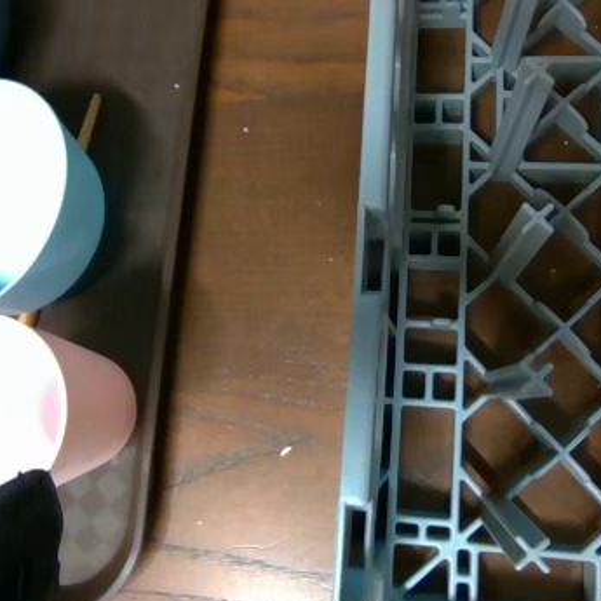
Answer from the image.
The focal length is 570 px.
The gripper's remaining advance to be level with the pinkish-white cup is 14.6 cm.
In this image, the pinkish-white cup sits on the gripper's left.
